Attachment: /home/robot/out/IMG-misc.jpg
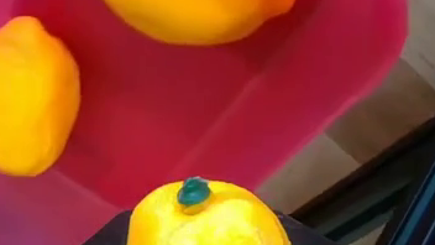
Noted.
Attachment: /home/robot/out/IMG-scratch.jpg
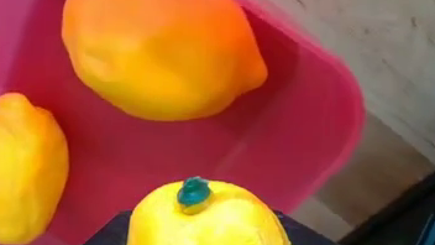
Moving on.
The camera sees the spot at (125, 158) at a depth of 0.188 metres.
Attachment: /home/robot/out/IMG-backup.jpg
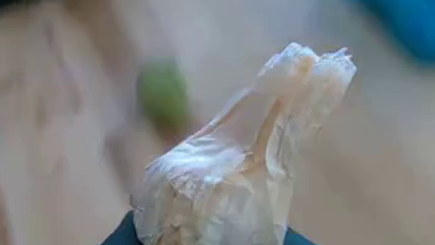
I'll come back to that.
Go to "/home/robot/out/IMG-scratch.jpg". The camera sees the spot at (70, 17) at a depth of 0.124 metres.
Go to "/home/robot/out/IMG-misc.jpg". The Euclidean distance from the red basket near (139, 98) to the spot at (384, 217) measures 0.127 metres.
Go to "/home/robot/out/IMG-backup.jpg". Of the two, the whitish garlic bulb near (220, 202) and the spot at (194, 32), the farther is the spot at (194, 32).
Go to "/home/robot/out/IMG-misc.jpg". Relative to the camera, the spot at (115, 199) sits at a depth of 0.224 metres.
